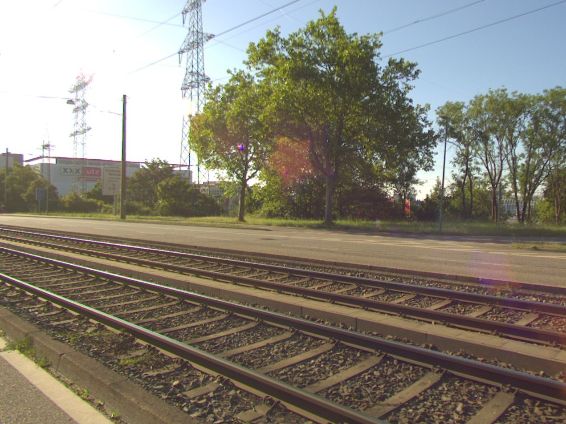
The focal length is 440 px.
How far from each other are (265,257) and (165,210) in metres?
50.6

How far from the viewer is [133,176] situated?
71.4m

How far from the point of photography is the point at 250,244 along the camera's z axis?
56.5 ft

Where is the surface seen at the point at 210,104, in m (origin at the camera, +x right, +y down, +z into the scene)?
(-5.79, -8.53, 36.63)

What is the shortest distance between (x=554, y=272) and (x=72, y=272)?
11100 mm

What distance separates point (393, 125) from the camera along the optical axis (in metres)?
26.1

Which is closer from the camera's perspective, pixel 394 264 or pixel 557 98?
pixel 394 264

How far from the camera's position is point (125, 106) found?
147 ft

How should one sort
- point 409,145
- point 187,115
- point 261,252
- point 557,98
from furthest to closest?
point 557,98 > point 187,115 > point 409,145 > point 261,252

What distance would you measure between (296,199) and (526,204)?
88.6 feet

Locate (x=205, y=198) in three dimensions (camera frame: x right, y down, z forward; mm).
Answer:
(-11622, -2134, 69826)

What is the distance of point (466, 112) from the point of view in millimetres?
48744

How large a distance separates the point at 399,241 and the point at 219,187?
20.8m

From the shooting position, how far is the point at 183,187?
2393 inches

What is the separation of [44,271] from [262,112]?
1984 cm

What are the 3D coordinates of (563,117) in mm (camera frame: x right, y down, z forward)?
(32048, -10464, 47362)

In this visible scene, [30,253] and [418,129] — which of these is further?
[418,129]

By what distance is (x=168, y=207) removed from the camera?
59.6 metres

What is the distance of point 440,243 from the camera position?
18.9 meters

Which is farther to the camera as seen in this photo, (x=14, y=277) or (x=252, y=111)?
(x=252, y=111)

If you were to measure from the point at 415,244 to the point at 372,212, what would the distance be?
38.5 m

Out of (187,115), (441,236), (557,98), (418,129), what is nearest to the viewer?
(441,236)

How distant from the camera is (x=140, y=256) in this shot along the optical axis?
14.3 metres
